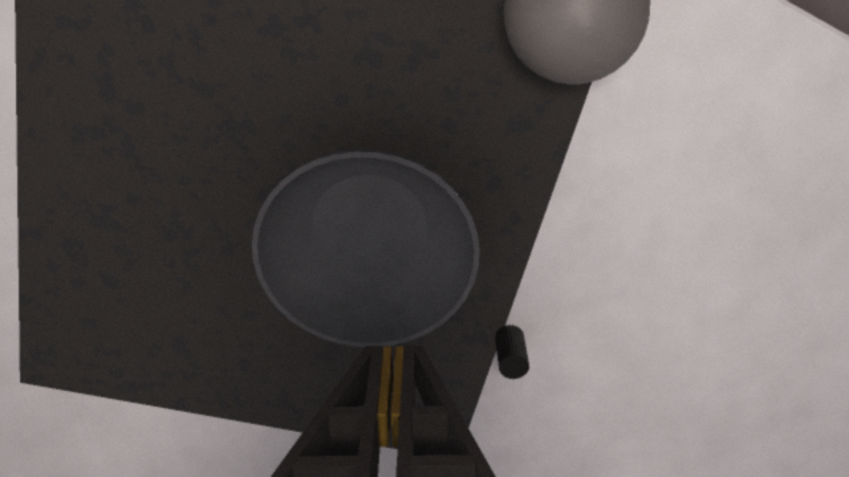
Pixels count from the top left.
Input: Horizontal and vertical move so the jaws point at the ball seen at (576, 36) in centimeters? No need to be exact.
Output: Right by 7 cm, then up by 2 cm
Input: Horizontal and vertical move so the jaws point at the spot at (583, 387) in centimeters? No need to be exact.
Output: Right by 11 cm, then down by 23 cm
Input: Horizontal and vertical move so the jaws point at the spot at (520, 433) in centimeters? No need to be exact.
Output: Right by 7 cm, then down by 27 cm
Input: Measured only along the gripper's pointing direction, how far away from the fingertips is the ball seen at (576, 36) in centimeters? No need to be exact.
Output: 20 cm
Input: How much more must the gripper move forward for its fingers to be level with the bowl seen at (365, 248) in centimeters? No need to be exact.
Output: 27 cm
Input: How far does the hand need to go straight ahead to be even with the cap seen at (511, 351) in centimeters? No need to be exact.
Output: 25 cm
